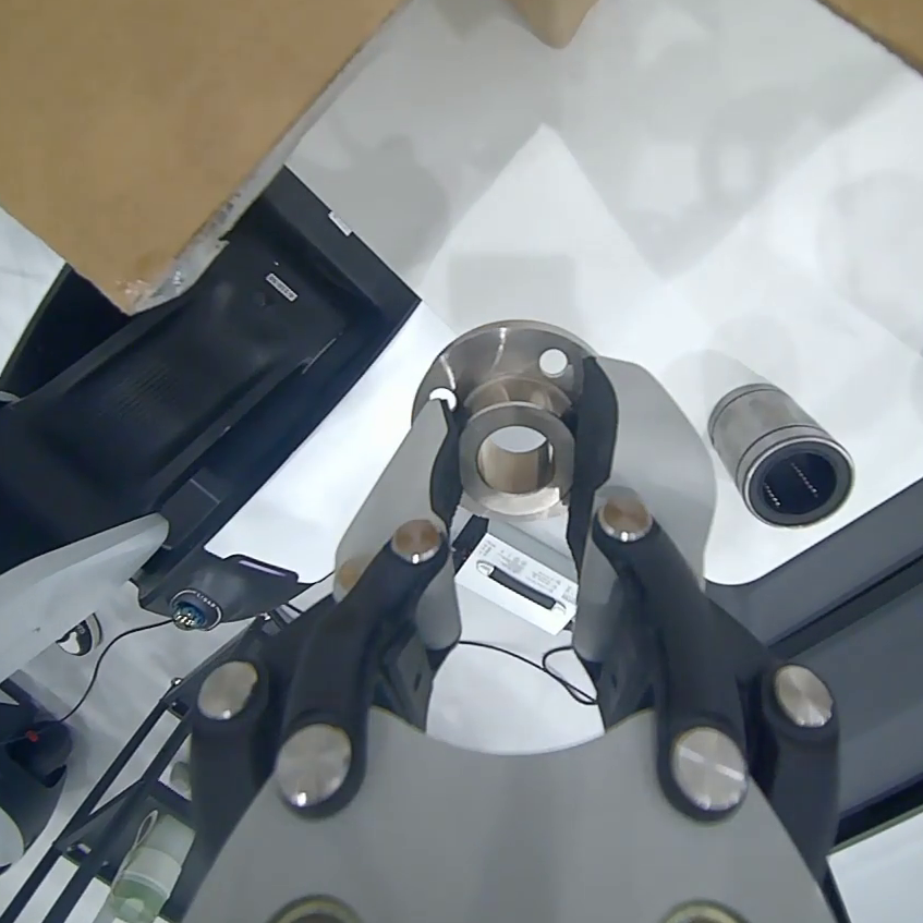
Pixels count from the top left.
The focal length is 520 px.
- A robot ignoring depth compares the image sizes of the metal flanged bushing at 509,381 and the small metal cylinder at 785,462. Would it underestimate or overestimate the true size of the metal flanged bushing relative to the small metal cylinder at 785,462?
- overestimate
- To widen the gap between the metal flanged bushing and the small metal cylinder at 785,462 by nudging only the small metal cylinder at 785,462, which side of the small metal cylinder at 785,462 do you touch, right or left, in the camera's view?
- left
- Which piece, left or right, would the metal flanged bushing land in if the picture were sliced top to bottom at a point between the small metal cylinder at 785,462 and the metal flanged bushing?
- left
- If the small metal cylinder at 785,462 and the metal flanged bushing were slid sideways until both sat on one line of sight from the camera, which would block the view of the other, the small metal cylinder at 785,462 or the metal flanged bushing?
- the metal flanged bushing
